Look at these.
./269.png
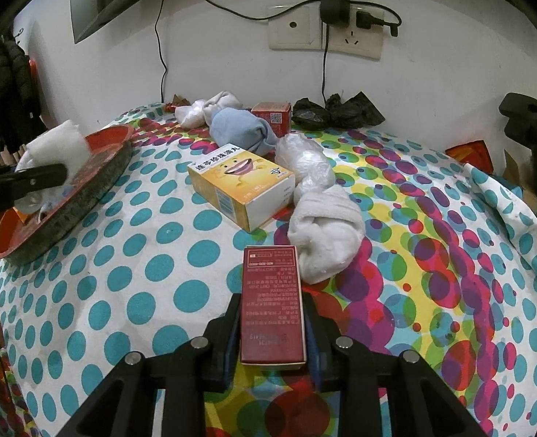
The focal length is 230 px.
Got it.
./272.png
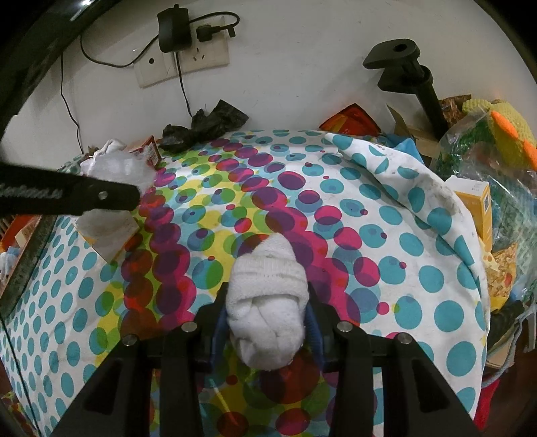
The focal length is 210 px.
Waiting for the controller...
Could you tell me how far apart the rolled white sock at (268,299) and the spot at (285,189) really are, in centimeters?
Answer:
12.5 centimetres
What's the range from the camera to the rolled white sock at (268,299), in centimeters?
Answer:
9.2 centimetres
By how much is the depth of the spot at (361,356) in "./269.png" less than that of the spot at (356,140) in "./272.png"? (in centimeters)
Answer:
12.2 centimetres
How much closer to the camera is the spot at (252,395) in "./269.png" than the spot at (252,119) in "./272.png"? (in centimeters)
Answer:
20.4 centimetres
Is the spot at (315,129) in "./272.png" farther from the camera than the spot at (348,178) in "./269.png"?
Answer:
yes
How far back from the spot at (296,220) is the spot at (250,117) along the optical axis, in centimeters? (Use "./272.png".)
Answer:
12.5 centimetres
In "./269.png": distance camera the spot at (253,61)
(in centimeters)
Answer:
31.8 centimetres
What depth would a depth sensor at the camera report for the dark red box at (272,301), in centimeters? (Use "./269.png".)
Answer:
9.7 centimetres
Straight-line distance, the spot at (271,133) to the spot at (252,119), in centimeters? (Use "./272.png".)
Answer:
4.2 centimetres
